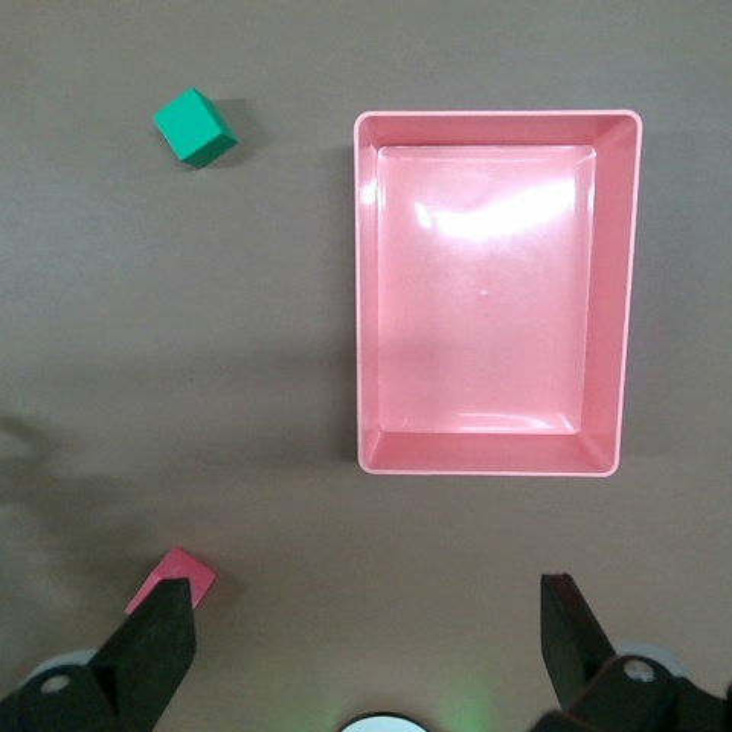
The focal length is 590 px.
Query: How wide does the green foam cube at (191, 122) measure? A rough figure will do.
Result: 6 cm
